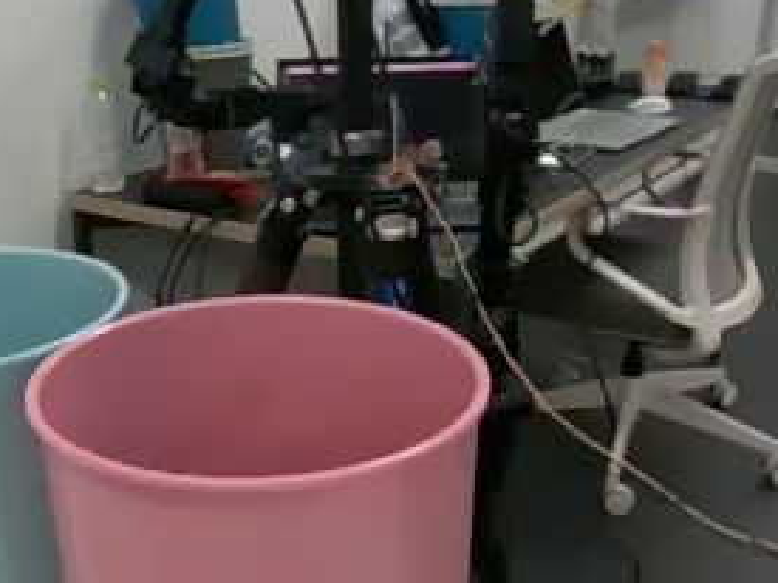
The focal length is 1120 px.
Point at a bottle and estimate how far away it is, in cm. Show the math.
Location: (97, 134)
Edges: (100, 77), (100, 193)
Size in pixels = 193 − 77 = 116 px
Actual size ≈ 20.9 cm
Depth = focal length × actual size / size in pixels = 1120 × 20.9 / 116 = 201.8 cm
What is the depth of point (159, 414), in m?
0.472
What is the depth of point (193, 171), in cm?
198.9
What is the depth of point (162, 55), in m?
1.040
